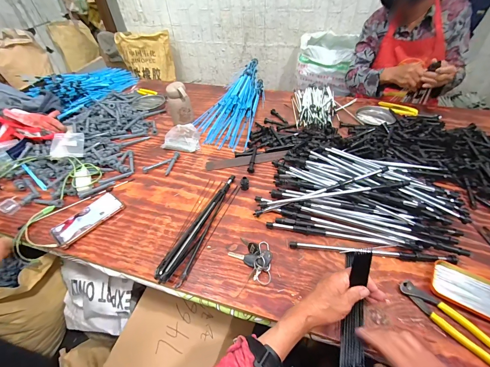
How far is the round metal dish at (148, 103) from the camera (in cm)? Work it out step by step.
Opposite edges: (131, 103), (165, 102)
True span parallel to the image plane ≈ 14.2 cm
Span in pixels = √((165 - 131)² + (103 - 102)²) = 34 px
Focal length ≈ 250 px
Distance from the camera = focal length × true span / span in pixels = 250 × 14.2 / 34 = 104.4 cm
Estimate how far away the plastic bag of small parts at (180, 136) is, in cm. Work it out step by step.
Opposite edges: (160, 146), (200, 146)
True span parallel to the image plane ≈ 13.0 cm
Span in pixels = 200 - 160 = 40 px
Distance from the camera = focal length × true span / span in pixels = 250 × 13.0 / 40 = 81.2 cm
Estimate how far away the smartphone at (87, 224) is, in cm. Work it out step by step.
Opposite edges: (55, 241), (117, 198)
True span parallel to the image plane ≈ 19.0 cm
Span in pixels = √((117 - 55)² + (241 - 198)²) = 75 px
Distance from the camera = focal length × true span / span in pixels = 250 × 19.0 / 75 = 63.3 cm
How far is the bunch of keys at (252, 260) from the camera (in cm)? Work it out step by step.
Opposite edges: (230, 251), (264, 285)
True span parallel to the image plane ≈ 10.3 cm
Span in pixels = √((264 - 230)² + (285 - 251)²) = 48 px
Distance from the camera = focal length × true span / span in pixels = 250 × 10.3 / 48 = 53.6 cm
